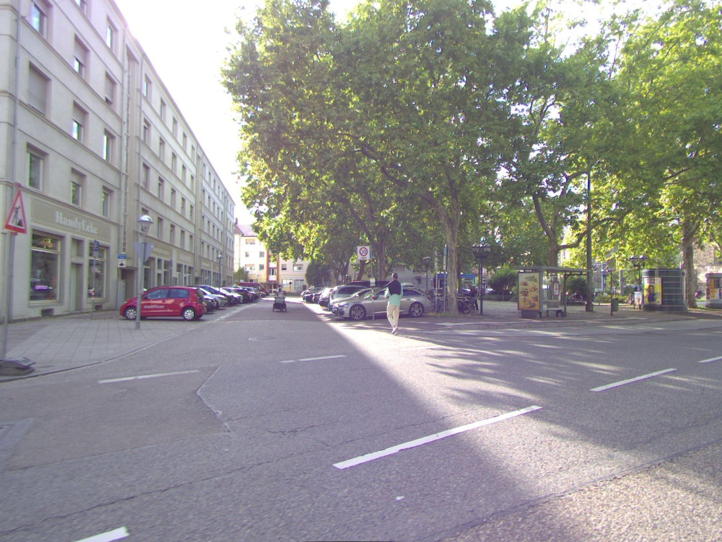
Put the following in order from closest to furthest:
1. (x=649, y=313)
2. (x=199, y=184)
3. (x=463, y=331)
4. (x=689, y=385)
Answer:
1. (x=689, y=385)
2. (x=463, y=331)
3. (x=649, y=313)
4. (x=199, y=184)

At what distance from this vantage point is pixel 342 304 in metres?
20.1

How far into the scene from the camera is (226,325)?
14985 millimetres

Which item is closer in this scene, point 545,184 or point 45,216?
point 45,216

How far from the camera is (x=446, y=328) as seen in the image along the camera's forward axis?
14720mm

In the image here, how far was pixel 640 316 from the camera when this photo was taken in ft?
77.2

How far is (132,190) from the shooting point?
2896cm

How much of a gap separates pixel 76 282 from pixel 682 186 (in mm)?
33840

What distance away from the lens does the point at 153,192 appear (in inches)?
1301

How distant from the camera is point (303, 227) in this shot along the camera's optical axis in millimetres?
42963

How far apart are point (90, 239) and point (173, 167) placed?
1838cm

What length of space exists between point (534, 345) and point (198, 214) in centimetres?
4695

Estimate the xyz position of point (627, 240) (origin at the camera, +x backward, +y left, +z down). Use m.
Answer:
(-40.67, -24.20, -2.63)

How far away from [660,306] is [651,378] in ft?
88.4

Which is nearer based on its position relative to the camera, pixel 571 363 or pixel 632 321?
pixel 571 363

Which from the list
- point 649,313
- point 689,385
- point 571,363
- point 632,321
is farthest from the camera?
point 649,313

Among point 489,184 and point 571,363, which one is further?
point 489,184

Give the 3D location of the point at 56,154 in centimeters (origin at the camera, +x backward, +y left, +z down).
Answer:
(-1916, 1324, -486)

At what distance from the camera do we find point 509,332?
1384 centimetres

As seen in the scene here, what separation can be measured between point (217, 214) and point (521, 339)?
5961 centimetres

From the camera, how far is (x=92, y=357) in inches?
335

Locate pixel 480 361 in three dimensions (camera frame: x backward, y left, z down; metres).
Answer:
(-8.22, -2.20, 1.61)

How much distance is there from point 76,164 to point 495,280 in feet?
137
